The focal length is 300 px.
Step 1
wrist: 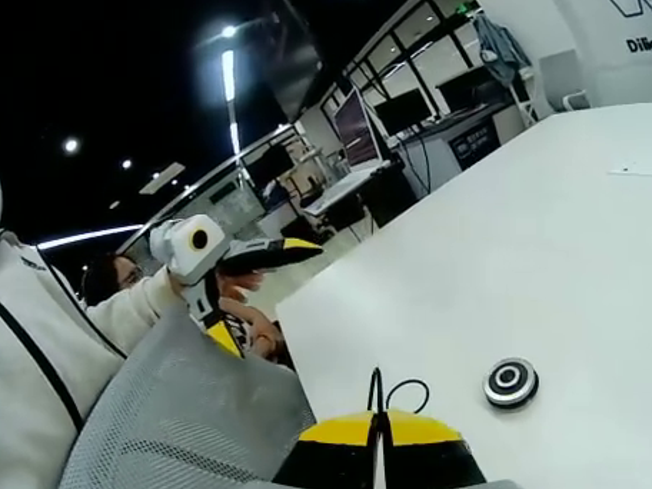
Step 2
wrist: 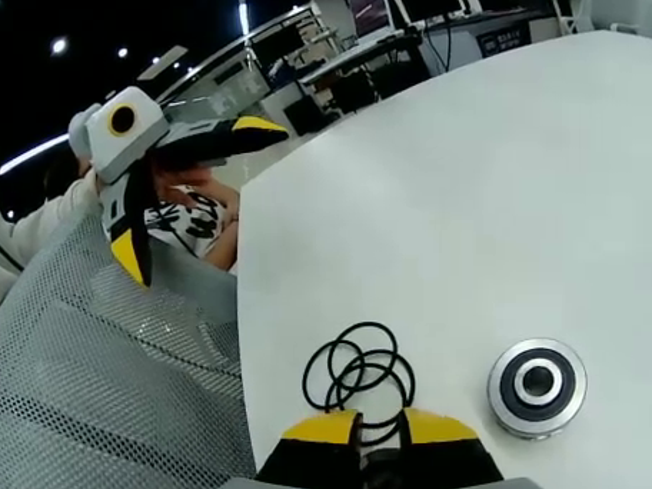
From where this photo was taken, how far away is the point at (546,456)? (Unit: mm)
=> Around 73 mm.
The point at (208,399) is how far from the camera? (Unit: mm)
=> Around 196 mm.
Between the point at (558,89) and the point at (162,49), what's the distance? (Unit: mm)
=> Around 5180 mm.
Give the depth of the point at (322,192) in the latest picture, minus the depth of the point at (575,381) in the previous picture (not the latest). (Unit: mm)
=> 197 mm.
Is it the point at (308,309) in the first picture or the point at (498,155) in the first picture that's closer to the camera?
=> The point at (308,309) in the first picture.
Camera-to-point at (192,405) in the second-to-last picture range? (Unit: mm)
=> Around 230 mm.
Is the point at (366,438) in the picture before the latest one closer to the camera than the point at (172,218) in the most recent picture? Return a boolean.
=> True
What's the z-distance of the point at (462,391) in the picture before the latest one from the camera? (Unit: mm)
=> Around 213 mm.
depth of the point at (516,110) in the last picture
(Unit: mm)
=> Around 277 mm.
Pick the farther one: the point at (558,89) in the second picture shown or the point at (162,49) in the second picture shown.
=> The point at (162,49) in the second picture shown.
